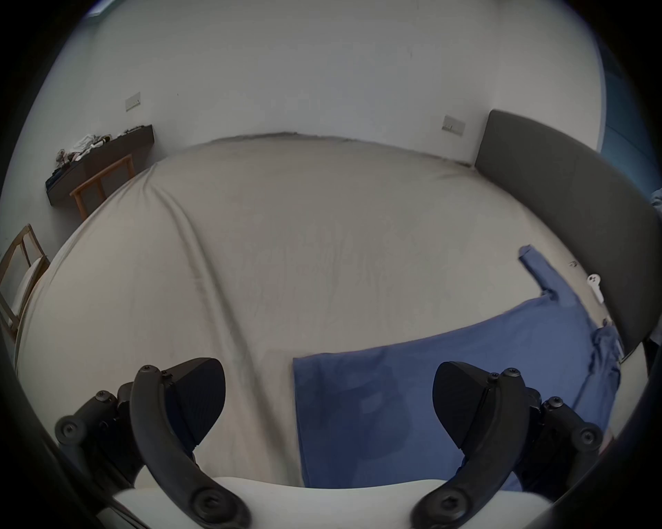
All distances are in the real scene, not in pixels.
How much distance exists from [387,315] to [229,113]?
4.265ft

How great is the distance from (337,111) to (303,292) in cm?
112.1

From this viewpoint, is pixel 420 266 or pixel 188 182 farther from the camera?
pixel 188 182

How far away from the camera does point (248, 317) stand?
0.589 feet

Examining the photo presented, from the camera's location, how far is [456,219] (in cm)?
37.9

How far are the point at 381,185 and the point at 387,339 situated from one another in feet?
1.302

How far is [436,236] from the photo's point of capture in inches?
12.36

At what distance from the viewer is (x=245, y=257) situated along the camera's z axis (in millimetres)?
238

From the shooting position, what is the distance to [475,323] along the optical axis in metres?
0.192

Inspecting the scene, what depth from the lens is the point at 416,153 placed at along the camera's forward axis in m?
0.944

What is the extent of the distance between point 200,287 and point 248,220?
143 millimetres

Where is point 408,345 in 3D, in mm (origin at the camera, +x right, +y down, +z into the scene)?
(74, 78, 171)

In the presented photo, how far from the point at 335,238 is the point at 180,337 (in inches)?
9.17

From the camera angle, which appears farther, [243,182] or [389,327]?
[243,182]

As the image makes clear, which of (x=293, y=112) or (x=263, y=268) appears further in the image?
(x=293, y=112)

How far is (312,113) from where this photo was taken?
2.896 feet

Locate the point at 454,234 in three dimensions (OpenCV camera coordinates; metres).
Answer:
(0.236, -0.059, 0.328)

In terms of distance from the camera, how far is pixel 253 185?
405 millimetres

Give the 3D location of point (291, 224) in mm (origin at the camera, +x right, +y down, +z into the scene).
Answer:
(-63, -65, 299)

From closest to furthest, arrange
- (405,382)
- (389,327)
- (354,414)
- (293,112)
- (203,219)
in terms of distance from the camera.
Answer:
(354,414) → (405,382) → (389,327) → (203,219) → (293,112)

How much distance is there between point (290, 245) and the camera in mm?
261

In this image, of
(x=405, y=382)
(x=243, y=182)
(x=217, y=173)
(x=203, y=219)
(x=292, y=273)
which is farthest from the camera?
(x=217, y=173)

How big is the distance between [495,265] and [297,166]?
54.3 cm
